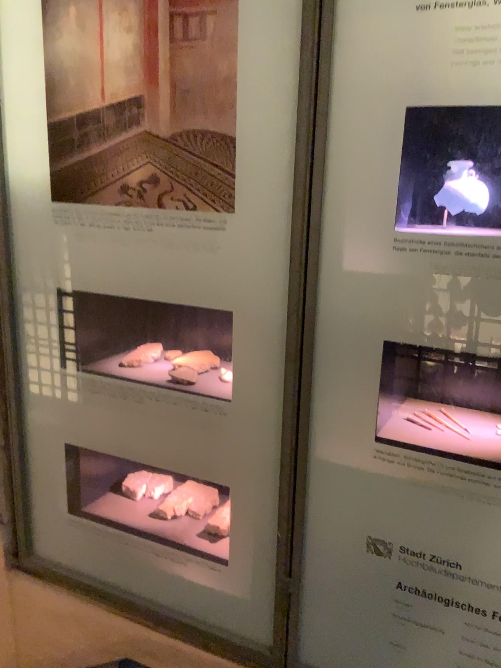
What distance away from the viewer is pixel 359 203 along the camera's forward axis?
0.83 metres

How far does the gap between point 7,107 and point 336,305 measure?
2.25ft

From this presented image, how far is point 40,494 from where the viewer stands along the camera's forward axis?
4.16 feet

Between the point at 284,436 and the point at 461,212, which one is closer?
the point at 461,212

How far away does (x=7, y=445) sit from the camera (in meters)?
1.24

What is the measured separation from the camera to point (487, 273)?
77cm

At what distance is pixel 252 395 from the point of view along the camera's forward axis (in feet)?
3.22

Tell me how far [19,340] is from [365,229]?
0.72 meters

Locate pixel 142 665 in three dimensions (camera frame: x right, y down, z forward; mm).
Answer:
(-207, 632, 1187)

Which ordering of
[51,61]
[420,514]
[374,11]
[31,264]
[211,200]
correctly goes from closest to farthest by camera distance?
[374,11] < [420,514] < [211,200] < [51,61] < [31,264]

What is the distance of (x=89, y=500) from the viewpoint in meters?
1.27

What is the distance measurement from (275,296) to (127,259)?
0.90 ft

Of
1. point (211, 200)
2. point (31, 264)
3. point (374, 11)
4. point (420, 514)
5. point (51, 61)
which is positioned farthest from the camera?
point (31, 264)

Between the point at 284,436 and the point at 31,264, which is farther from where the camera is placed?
the point at 31,264

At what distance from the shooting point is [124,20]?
0.94m

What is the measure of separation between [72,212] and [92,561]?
68 cm

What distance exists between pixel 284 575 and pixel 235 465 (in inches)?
7.5

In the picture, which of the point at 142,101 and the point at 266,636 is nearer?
the point at 142,101

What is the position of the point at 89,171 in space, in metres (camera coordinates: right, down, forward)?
(-0.27, -0.27, 1.03)

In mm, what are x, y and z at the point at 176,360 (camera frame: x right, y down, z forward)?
(-145, 52, 1218)

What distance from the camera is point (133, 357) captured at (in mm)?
1256

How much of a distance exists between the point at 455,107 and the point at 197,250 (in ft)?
1.39

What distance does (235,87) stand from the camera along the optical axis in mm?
884
